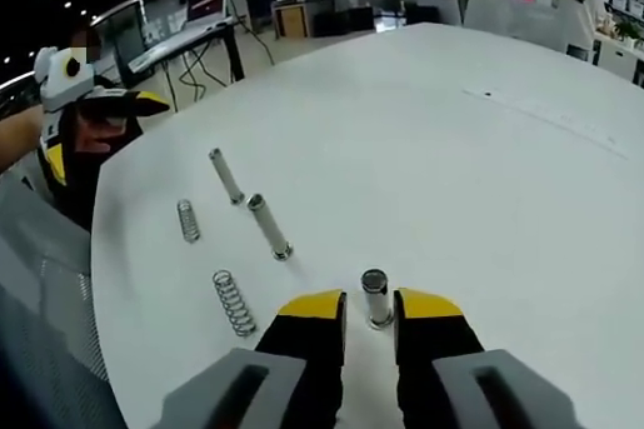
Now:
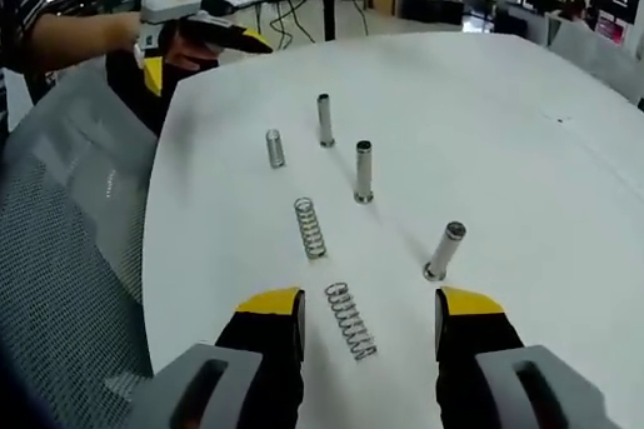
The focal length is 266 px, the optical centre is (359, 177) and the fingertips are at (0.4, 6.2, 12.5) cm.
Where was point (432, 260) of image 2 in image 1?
[369, 311]
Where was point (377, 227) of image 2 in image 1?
[301, 282]
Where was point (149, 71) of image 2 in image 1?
[52, 162]
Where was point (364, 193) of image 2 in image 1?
[281, 248]
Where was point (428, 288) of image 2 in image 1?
[375, 334]
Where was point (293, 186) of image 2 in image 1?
[212, 258]
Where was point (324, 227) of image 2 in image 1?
[248, 297]
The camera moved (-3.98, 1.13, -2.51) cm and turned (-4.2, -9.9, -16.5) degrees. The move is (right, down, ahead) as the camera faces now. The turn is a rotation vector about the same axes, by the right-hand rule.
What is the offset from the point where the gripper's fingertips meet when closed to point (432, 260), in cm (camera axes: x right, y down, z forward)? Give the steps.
Same point in image 1: (369, 311)
Lens distortion: too large to triangulate
Estimated depth: about 16.9 cm
Right of the camera: about 4.9 cm
Down from the camera: about 5.6 cm
Offset = (right, down, depth) - fingertips = (4.9, 5.6, 16.9) - (0.4, 6.2, 12.5) = (4.5, -0.6, 4.4) cm
If I closed now, would that point be between the fingertips? no
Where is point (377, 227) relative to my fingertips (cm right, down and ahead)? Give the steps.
Same point in image 1: (301, 282)
Lens distortion: too large to triangulate
Estimated depth: about 20.6 cm
Right of the camera = (x - centre x) * depth / focal length = (377 - 359) * 20.6 / 266 = 1.4 cm
Down from the camera = (y - centre y) * depth / focal length = (227 - 177) * 20.6 / 266 = 3.9 cm
Offset = (right, down, depth) - fingertips = (1.4, 3.9, 20.6) - (0.4, 6.2, 12.5) = (1.0, -2.3, 8.1) cm
If I closed now, would that point be between the fingertips? no
